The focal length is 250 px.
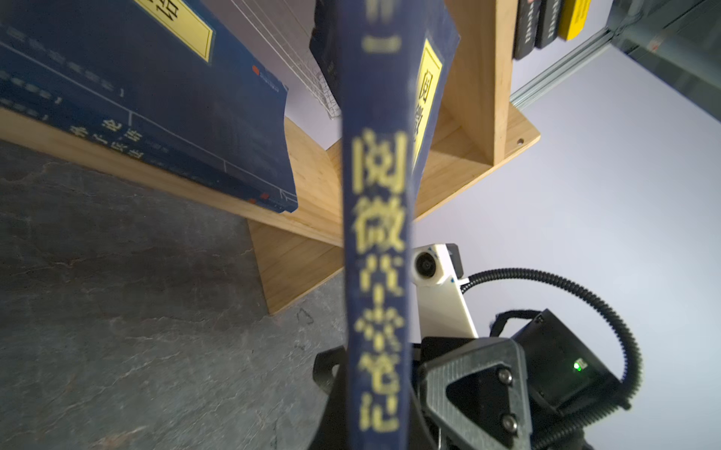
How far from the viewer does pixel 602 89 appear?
660 mm

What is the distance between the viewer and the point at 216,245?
16.62 inches

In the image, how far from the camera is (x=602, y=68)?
67.3cm

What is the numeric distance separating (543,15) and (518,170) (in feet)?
2.023

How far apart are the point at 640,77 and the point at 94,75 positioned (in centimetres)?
100.3

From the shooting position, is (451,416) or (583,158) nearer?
(451,416)

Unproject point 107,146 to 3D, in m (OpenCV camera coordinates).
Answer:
(-0.125, -0.034, 0.123)

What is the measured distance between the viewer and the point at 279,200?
20.4 cm

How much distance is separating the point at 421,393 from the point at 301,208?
0.197 meters

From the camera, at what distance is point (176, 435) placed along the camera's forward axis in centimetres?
25.6

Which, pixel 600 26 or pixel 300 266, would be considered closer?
pixel 300 266

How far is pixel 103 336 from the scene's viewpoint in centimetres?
24.9

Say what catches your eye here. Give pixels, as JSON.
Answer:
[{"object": "navy book", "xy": [376, 233]}]

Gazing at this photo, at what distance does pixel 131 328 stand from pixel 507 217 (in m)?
0.762

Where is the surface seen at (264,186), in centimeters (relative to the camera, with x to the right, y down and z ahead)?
(-7.6, -2.5, 19.2)

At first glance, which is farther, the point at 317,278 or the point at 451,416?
the point at 317,278

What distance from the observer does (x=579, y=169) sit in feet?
2.089

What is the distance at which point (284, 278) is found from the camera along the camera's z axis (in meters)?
0.442
